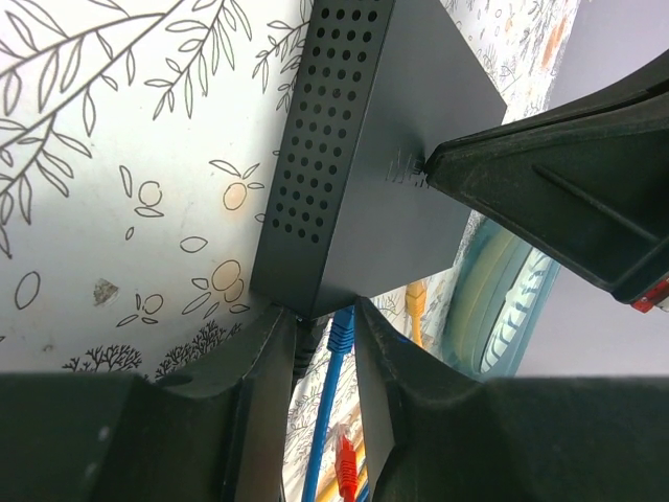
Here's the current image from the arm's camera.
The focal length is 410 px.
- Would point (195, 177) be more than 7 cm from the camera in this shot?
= yep
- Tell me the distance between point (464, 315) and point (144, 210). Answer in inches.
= 14.4
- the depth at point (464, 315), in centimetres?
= 40.5
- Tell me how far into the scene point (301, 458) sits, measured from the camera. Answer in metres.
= 0.223
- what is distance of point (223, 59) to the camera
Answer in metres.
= 0.095
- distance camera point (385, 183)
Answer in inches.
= 5.2
